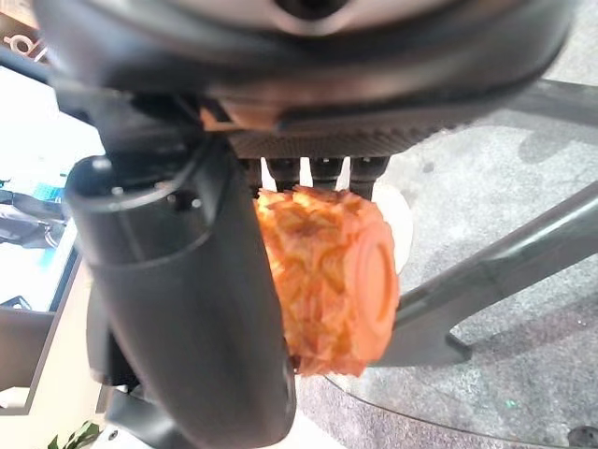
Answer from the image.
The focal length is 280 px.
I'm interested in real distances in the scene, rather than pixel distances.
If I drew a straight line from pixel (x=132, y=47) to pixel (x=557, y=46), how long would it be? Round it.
Roughly 7 centimeters
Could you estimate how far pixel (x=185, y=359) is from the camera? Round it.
Roughly 6 centimeters
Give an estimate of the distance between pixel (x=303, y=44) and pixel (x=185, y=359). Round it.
Roughly 7 centimeters
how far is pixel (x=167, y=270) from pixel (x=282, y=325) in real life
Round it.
Roughly 5 centimeters
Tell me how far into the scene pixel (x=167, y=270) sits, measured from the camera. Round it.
Roughly 6 centimeters
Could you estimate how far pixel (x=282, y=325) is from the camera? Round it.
Roughly 9 centimeters
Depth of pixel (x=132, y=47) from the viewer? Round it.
Roughly 4 centimeters
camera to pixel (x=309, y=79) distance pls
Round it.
Roughly 5 centimeters
